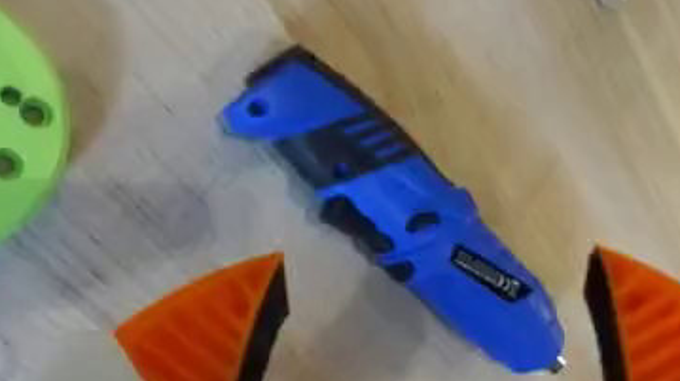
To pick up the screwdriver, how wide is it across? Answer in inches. 1.8 inches.
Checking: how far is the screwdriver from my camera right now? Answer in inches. 11.2 inches.
